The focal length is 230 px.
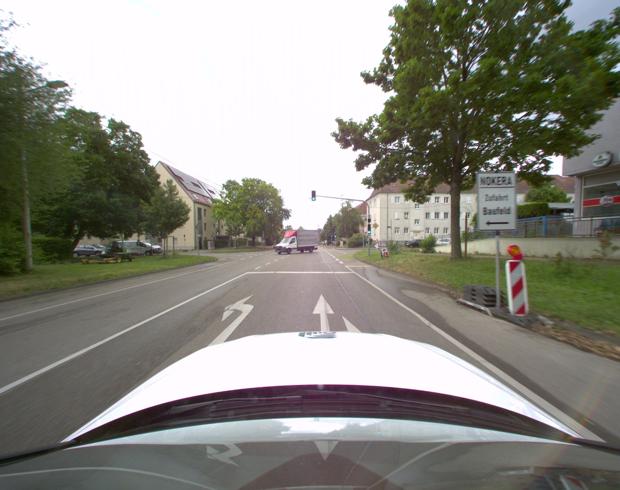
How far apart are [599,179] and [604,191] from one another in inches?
70.7

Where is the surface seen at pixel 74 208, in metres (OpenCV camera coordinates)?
(-17.95, -2.60, 17.38)

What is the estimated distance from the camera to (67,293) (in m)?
7.81

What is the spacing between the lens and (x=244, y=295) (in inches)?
270

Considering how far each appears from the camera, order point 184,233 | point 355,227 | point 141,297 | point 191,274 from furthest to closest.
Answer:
1. point 355,227
2. point 184,233
3. point 191,274
4. point 141,297

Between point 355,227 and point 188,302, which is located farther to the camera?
point 355,227

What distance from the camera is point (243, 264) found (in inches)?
673

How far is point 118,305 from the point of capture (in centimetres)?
604

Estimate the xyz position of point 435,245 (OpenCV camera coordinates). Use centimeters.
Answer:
(1122, 17, 2140)

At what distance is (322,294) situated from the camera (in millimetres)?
6907

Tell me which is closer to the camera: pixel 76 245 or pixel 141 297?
pixel 141 297

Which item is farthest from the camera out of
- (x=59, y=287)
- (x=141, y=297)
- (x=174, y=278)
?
(x=174, y=278)

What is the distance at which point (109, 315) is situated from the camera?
5.18m

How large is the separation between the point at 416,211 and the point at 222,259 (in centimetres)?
3605

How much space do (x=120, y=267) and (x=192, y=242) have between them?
99.4 feet

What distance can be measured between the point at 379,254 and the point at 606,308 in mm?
16382

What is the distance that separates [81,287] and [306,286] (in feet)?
27.9

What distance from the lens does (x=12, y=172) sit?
278 inches

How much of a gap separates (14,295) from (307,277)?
9.39 meters

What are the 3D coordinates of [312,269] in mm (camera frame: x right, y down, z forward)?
(-116, 1503, 13679)

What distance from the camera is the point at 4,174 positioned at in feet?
23.0

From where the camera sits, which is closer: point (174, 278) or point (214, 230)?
point (174, 278)

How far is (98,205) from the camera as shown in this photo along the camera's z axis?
20.0m
